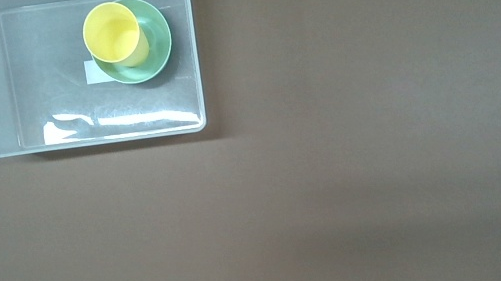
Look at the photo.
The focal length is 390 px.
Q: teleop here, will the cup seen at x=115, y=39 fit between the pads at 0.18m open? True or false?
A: True
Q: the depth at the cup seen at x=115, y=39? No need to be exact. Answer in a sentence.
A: The estimated depth of the cup seen at x=115, y=39 from the camera is 53cm.
